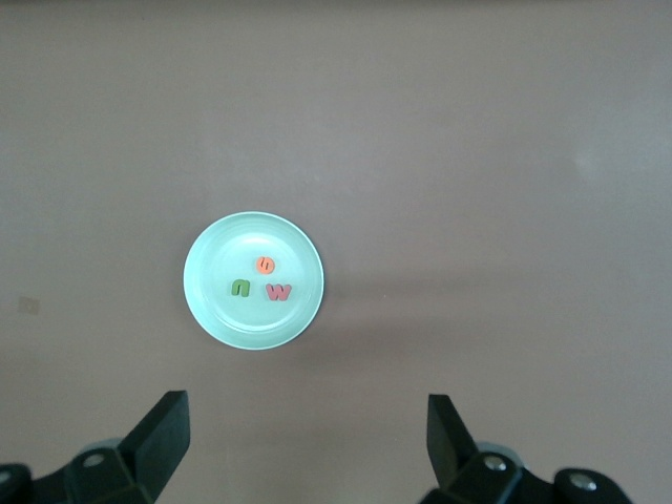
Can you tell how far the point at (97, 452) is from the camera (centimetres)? around 11.0cm
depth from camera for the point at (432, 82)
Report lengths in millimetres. around 583mm
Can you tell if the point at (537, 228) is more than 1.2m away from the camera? nope
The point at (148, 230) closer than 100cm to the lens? yep
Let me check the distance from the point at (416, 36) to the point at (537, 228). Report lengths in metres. around 0.331m
